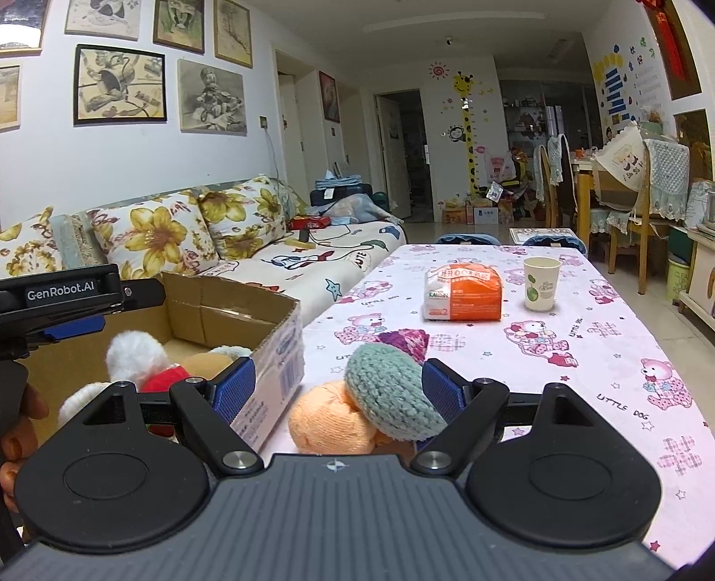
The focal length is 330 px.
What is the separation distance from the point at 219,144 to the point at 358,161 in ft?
7.765

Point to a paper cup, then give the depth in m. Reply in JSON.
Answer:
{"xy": [542, 284], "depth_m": 0.418}

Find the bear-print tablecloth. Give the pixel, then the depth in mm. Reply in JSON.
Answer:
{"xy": [581, 380], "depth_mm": 266}

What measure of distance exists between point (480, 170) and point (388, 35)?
1.782m

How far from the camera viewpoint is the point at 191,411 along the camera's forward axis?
2.78 inches

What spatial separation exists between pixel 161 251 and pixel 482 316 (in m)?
0.926

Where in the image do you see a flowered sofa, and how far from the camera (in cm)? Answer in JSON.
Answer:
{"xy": [291, 264], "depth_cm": 121.5}

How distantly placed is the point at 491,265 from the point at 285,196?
1317 millimetres

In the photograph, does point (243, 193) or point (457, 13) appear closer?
point (243, 193)

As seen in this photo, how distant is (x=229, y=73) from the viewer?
1.560 metres

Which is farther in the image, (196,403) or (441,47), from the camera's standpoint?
(441,47)

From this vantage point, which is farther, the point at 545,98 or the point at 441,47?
the point at 545,98

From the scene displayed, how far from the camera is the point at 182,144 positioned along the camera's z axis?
4.408 feet

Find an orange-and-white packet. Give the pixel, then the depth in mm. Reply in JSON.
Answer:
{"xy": [465, 295], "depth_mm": 431}

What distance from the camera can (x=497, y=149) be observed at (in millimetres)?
3220

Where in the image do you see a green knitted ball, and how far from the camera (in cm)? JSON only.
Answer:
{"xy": [389, 393], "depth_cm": 20.5}

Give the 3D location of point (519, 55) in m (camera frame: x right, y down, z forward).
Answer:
(2.079, -2.603, 2.729)

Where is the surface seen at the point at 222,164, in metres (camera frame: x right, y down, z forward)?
(-0.610, -0.623, 1.607)

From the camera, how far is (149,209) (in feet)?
3.120

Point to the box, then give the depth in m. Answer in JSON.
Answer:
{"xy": [277, 358], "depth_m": 0.269}

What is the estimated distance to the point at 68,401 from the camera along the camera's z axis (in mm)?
178

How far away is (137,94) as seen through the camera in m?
1.051

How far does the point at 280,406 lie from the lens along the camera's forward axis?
28.3 cm
